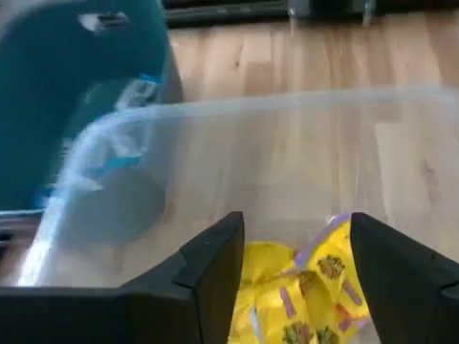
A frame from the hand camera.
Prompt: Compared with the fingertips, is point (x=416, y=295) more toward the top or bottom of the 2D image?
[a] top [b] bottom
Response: [b] bottom

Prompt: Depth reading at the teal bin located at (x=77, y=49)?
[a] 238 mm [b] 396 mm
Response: [b] 396 mm

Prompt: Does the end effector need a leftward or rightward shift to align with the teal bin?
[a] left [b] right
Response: [a] left

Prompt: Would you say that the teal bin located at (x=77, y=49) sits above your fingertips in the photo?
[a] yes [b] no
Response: [a] yes

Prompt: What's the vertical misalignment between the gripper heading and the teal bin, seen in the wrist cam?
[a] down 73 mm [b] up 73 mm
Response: [b] up 73 mm

